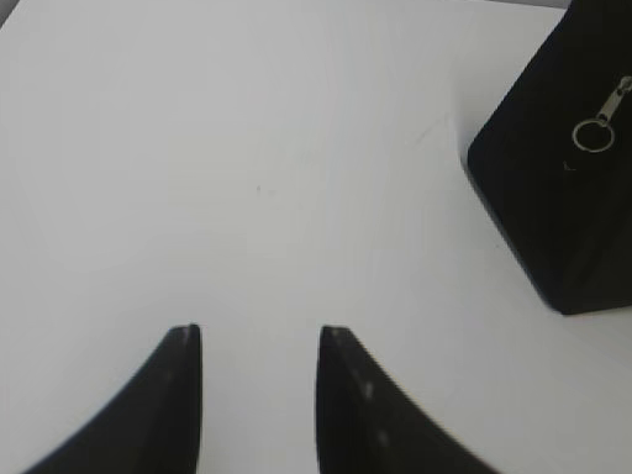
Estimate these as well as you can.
Operator: Relative to my fingertips, how far to the side is the zipper near [600, 120]?
1: left: 9 inches
2: right: 9 inches
Robot: 2
Operator: How far ahead along the tool axis is the zipper near [600, 120] from the TCP?
1: 11 inches
2: 6 inches
3: 3 inches
4: 2 inches
Robot: 1
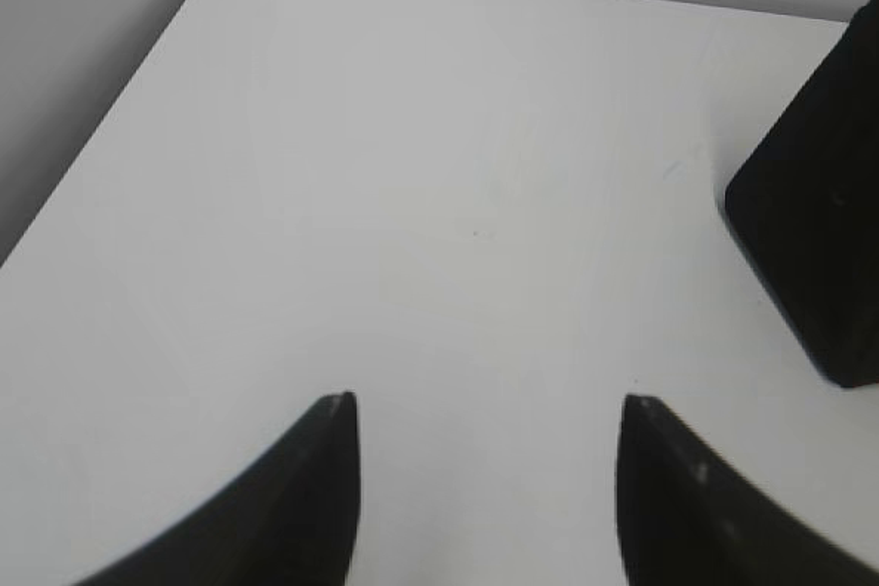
Operator: Relative to my fingertips, how far to the side is the bag near [859, 219]?
1: right: 8 inches
2: left: 8 inches
Robot: 1
Operator: How far ahead along the tool axis is the bag near [859, 219] from the TCP?
1: 3 inches
2: 5 inches
3: 22 inches
4: 11 inches
Robot: 4
